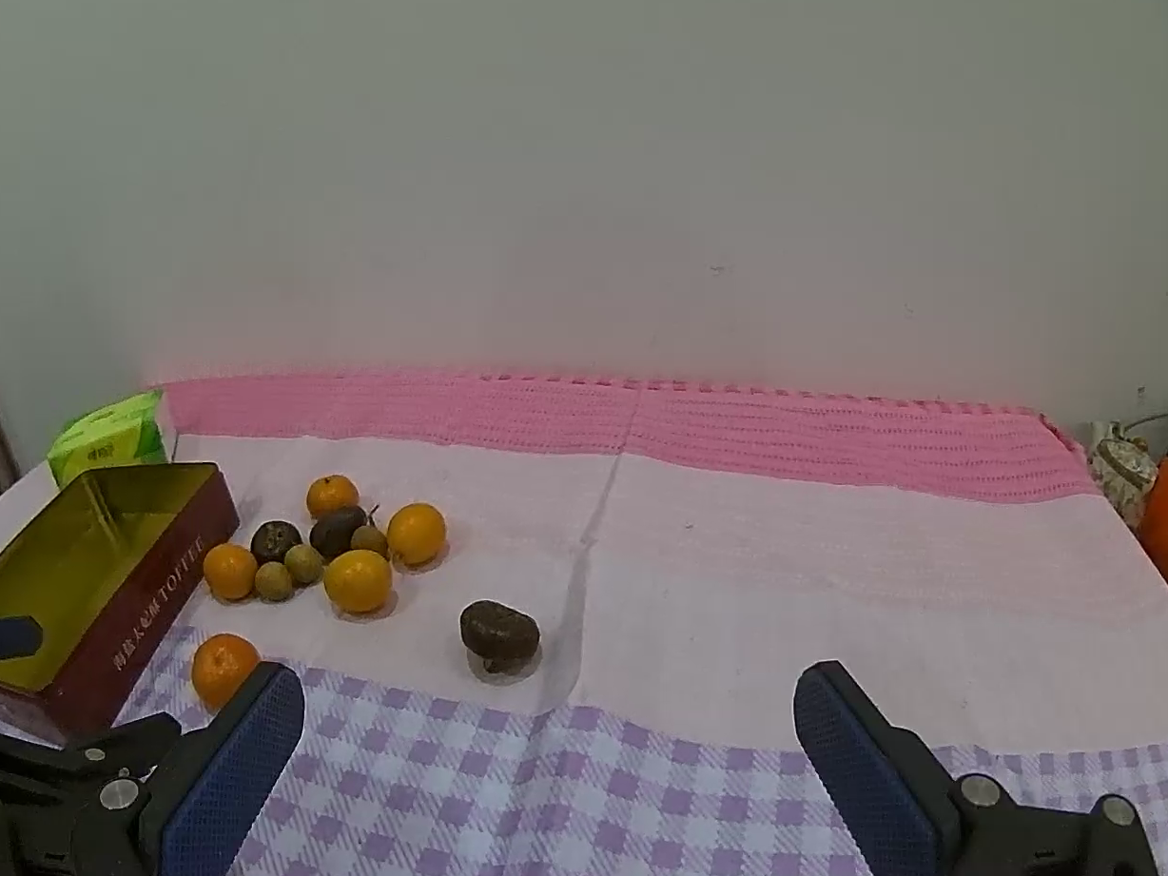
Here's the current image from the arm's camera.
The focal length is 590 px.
Put a dot at the midpoint of the dark wrinkled fruit at 496,633 and the dark round fruit at 275,535: is the dark round fruit at 275,535 to the dot's right or left?
left
If the robot was trying to centre the dark round fruit at 275,535, did its aim overshoot to the right?
yes
